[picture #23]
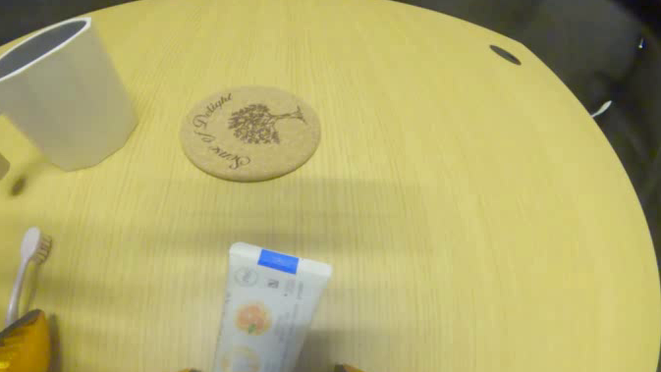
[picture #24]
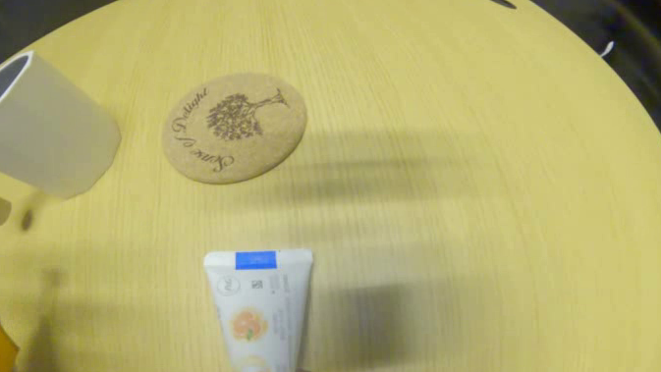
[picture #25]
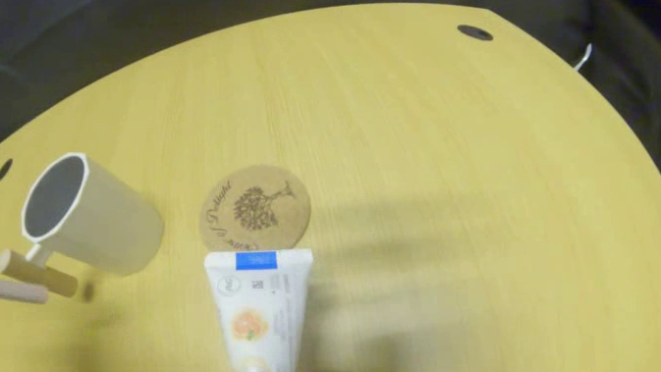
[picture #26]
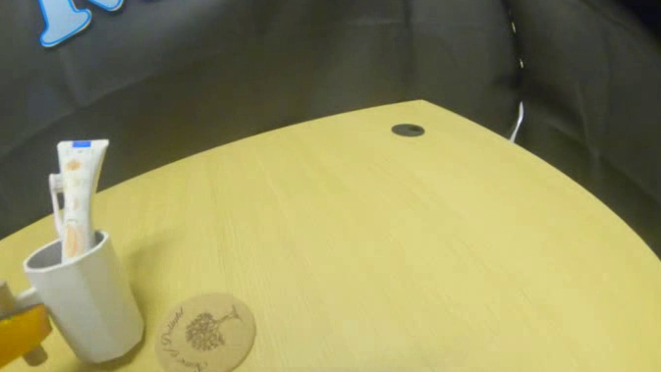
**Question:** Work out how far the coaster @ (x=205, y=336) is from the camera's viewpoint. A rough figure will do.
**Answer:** 0.21 m.

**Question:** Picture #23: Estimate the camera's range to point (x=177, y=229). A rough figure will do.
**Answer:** Maybe 0.16 m.

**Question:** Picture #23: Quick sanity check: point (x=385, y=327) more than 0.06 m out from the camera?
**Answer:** yes

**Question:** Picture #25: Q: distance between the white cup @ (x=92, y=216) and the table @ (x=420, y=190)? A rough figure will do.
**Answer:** Straight line: 0.24 m.

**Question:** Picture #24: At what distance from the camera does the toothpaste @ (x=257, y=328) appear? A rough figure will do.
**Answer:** 0.11 m, roughly.

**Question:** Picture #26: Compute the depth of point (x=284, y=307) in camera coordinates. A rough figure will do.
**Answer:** Depth: 0.24 m.

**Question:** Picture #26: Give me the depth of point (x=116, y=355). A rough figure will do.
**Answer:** Its depth is about 0.17 m.

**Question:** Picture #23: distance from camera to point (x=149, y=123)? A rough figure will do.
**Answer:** Approximately 0.20 m.

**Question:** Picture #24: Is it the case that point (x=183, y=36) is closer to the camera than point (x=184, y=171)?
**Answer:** no

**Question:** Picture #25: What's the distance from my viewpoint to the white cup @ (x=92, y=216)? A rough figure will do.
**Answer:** It's about 0.16 m away.

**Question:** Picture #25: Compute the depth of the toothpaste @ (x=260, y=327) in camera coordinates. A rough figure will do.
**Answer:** 0.10 m, roughly.

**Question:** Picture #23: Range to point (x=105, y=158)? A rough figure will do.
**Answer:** About 0.17 m from the camera.

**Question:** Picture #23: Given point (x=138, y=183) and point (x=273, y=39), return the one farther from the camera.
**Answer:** Point (x=273, y=39), it's more distant.

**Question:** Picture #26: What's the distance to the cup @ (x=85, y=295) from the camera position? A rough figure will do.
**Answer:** 0.16 m or so.

